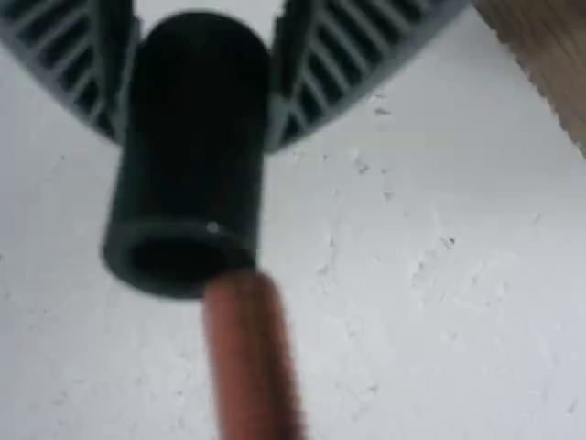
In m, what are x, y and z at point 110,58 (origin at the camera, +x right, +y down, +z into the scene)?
(-0.029, -0.025, 0.064)

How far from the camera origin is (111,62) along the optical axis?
6.4 centimetres

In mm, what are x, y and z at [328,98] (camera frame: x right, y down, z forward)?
(4, -19, 66)

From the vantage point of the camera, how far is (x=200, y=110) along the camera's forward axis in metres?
0.07

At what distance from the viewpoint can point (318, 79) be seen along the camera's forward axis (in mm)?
63

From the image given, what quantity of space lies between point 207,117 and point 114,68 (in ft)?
0.06

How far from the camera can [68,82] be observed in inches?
2.51

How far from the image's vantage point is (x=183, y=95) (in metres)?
0.07

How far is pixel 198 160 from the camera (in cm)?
6.2

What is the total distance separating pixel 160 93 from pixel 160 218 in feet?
0.07

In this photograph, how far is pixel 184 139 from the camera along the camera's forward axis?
2.46 inches

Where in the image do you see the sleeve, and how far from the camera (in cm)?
(188, 147), 6.2 cm

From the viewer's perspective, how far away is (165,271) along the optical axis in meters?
0.07
